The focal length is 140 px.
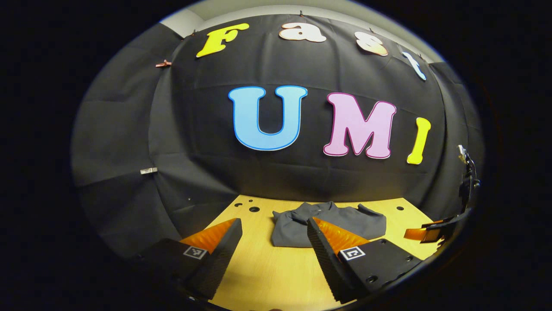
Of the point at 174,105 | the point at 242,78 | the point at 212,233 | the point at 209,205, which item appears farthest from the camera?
the point at 209,205

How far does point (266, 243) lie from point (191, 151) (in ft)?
2.117

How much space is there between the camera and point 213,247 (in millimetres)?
83

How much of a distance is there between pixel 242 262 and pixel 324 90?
745 millimetres

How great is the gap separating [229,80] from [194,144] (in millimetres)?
411

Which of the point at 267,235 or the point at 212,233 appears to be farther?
the point at 267,235

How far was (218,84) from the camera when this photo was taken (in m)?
0.522

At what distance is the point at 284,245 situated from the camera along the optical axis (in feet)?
1.220

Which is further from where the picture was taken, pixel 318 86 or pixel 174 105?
pixel 174 105

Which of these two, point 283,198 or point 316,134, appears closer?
point 316,134

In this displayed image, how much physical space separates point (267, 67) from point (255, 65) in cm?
5.7

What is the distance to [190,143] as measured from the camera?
657 millimetres

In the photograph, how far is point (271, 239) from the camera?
41.1cm

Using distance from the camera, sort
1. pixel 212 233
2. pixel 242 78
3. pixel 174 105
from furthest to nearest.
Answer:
1. pixel 174 105
2. pixel 242 78
3. pixel 212 233

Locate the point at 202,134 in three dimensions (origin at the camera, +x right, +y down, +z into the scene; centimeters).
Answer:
(-37.2, -14.4, 62.5)

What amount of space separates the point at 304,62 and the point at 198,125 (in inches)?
23.79

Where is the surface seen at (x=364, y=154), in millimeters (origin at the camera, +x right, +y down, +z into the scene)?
(400, -22, 533)

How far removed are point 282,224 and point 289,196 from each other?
26.1 cm

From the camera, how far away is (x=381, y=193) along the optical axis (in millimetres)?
594

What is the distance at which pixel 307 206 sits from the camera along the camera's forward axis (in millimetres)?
622

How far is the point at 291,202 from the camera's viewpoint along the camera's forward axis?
0.697 metres

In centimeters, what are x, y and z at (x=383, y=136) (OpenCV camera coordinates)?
(48.7, -11.6, 47.6)

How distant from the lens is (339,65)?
408mm
